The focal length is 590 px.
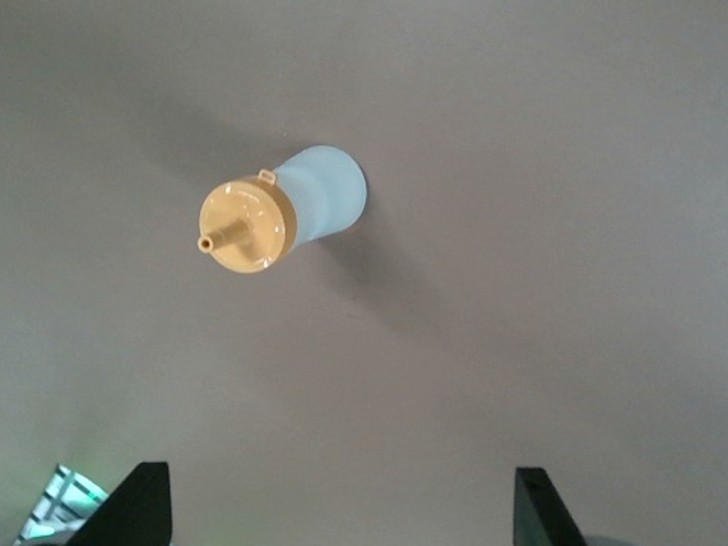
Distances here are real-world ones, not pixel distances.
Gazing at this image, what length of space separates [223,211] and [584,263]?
271 millimetres

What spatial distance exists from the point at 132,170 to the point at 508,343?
1.158 feet

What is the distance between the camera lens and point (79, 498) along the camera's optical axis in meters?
0.643

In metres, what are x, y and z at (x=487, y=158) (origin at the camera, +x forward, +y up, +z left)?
(0.437, 0.086, -0.093)

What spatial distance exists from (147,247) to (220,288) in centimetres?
7.7

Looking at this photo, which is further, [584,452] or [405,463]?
[405,463]

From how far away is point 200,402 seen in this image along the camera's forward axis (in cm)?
56.6

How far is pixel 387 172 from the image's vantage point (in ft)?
1.507

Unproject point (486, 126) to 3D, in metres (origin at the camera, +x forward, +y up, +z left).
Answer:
(0.432, 0.109, -0.091)

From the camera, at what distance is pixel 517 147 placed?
1.411ft

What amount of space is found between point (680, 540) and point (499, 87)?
403 mm

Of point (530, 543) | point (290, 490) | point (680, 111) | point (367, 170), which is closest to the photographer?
point (530, 543)

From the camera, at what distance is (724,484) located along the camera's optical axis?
461 mm

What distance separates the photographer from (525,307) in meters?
0.462

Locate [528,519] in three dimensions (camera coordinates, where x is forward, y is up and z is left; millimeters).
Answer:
(131, -55, -37)

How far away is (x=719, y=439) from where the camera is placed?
452 millimetres

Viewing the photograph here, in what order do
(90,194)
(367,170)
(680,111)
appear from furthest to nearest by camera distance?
(90,194) > (367,170) > (680,111)

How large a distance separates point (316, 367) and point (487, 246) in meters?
0.187

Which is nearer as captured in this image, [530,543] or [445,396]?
[530,543]

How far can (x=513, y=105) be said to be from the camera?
0.423m

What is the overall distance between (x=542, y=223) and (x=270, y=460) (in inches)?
13.19

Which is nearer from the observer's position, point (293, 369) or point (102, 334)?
point (293, 369)

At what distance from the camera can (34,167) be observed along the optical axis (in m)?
0.539
